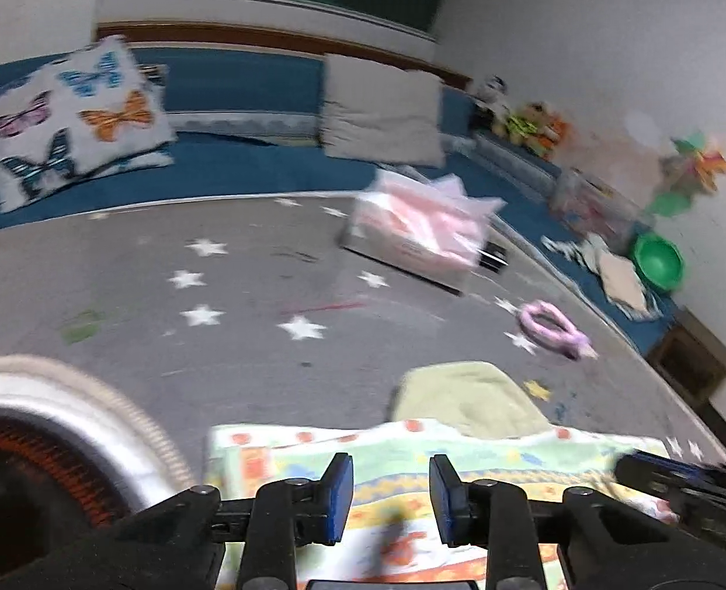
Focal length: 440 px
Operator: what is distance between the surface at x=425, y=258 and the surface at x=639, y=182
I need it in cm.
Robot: They're about 176.4 cm apart.
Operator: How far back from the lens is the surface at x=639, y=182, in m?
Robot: I'd say 1.627 m.
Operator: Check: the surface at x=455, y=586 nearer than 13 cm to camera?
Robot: yes
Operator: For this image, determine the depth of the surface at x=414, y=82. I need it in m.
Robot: The camera is 1.801 m from the surface at x=414, y=82.
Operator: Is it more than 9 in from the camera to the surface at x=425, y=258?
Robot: yes
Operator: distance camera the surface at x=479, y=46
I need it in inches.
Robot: The surface at x=479, y=46 sits about 90.3 in away.
